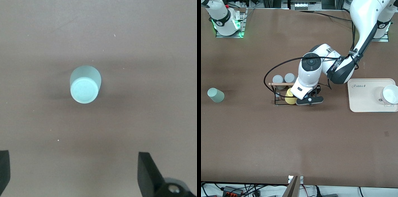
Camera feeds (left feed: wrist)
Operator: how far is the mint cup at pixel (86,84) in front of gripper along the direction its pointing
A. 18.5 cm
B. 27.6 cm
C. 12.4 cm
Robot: B
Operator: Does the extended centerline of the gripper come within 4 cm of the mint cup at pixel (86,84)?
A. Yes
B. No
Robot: A
